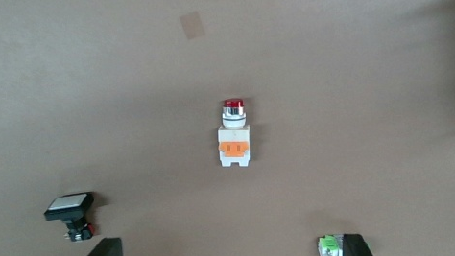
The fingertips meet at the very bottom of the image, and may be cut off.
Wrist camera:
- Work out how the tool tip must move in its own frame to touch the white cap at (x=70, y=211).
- left by 8.9 inches, down by 3.9 inches, forward by 11.5 inches
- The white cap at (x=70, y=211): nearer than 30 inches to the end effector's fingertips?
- yep
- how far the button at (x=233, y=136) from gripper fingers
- 11.2 inches
